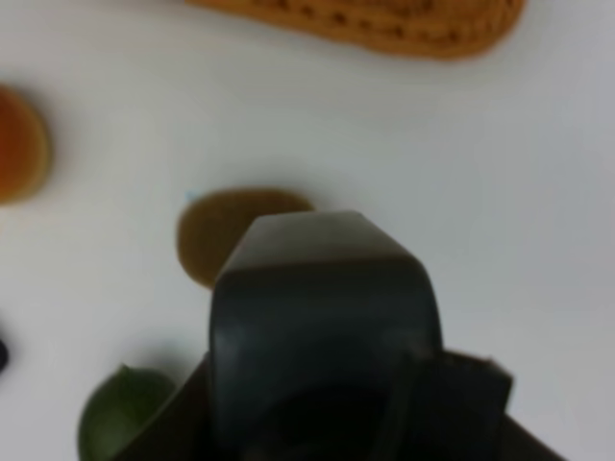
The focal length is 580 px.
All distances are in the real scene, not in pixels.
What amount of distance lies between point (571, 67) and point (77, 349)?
0.32m

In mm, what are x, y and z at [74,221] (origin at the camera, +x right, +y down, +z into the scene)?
(-132, -8, 332)

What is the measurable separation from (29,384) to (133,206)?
0.12m

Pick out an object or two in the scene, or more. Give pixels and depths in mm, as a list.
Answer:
- kiwi (232, 231): 288 mm

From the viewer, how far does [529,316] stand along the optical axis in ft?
1.07

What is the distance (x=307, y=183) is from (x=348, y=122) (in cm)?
4.1

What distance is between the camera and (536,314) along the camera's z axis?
32.6 centimetres

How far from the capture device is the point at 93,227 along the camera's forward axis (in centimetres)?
33.2

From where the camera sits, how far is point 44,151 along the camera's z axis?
32.2 centimetres

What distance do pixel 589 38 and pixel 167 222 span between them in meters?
0.26

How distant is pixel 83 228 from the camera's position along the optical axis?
33.2 centimetres

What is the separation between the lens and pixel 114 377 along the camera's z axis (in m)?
0.29

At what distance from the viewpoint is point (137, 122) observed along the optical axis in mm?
329

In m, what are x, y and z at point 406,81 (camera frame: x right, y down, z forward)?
(0.056, -0.086, 0.324)

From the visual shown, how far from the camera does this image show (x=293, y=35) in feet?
1.06
